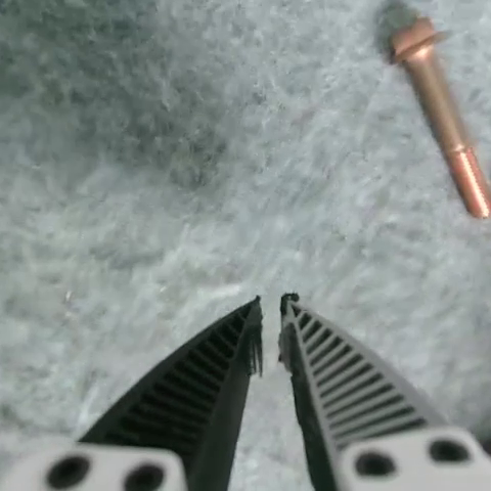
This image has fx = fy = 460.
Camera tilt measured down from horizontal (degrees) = 84°
